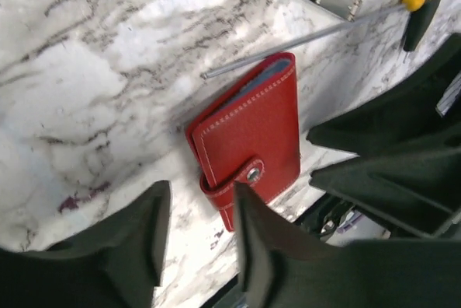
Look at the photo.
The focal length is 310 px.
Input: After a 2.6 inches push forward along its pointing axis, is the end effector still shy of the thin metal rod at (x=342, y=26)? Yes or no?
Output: Yes
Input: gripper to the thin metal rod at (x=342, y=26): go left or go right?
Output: Right for the thin metal rod at (x=342, y=26).
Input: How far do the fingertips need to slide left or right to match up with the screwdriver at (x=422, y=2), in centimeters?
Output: 17.4 centimeters right to line up with the screwdriver at (x=422, y=2).
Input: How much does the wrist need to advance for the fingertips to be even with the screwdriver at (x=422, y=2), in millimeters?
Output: 165 millimeters in the pointing direction.
